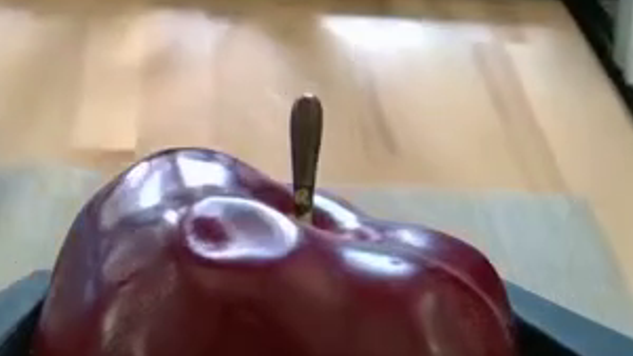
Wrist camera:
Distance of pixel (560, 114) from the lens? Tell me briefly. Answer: The depth is 19.4 in.
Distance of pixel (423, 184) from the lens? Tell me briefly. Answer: The depth is 16.7 in.
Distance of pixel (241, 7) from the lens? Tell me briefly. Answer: The depth is 20.4 in.
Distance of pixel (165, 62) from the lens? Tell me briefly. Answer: The depth is 18.2 in.
